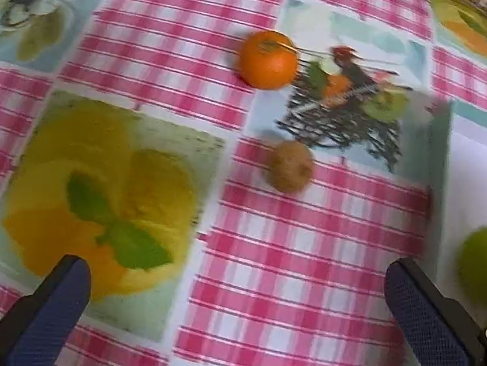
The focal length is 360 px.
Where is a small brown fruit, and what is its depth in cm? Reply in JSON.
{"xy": [291, 165], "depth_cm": 17.4}
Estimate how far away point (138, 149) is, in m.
0.192
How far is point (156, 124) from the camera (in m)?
0.199
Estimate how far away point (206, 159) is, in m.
0.193
